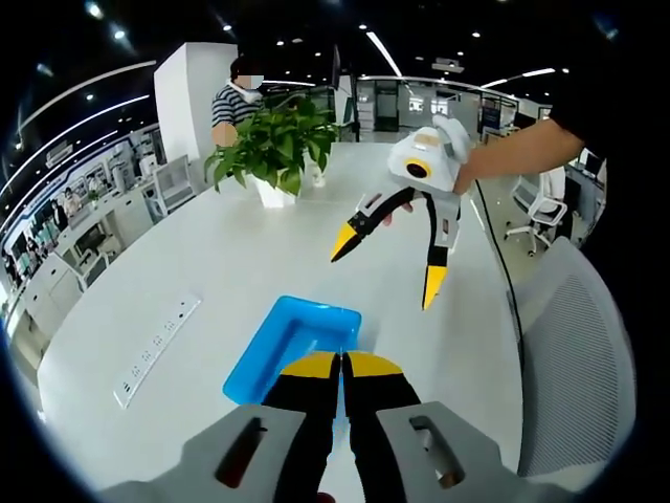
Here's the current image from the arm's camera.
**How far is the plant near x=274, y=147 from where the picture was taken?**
About 0.479 meters.

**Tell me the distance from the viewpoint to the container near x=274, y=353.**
About 0.280 meters.

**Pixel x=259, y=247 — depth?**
About 0.505 meters.

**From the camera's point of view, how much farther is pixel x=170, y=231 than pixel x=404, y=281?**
About 0.249 meters.

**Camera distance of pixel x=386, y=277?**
About 0.400 meters.

